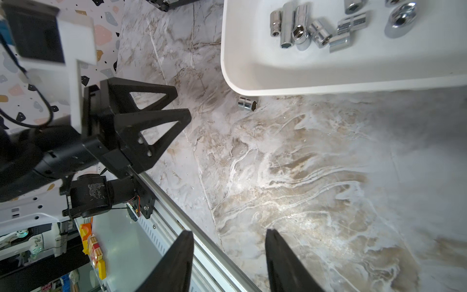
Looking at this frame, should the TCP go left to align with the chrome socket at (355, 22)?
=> no
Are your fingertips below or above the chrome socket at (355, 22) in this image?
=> below
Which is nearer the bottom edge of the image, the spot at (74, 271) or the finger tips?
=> the spot at (74, 271)
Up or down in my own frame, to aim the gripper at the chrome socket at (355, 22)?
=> up
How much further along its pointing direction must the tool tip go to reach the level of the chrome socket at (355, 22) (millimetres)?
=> 150
